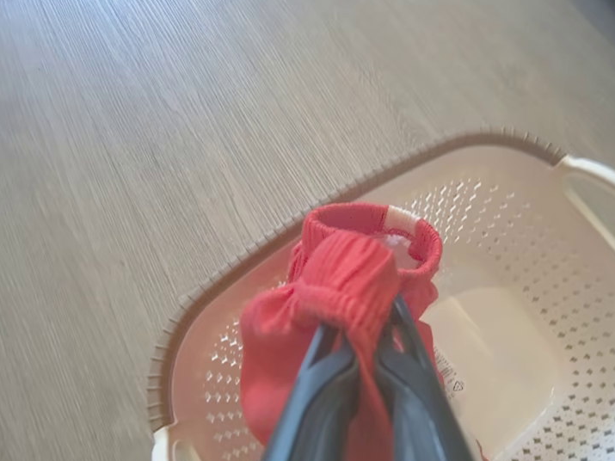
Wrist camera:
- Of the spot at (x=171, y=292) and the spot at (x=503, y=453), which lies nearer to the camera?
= spot at (x=503, y=453)
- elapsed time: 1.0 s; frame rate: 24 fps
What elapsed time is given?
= 1.0 s
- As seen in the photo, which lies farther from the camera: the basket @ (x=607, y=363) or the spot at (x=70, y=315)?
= spot at (x=70, y=315)
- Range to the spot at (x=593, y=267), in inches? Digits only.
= 10.4
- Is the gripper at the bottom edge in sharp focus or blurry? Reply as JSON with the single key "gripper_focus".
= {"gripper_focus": "blurry"}
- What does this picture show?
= A gripper is holding red cloth at a light-coloured perforated basket.
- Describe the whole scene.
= A dark gripper holds a piece of red fabric over a pale plastic basket with small holes in its sides. The basket sits on a grey-brown surface with a wood-like grain.
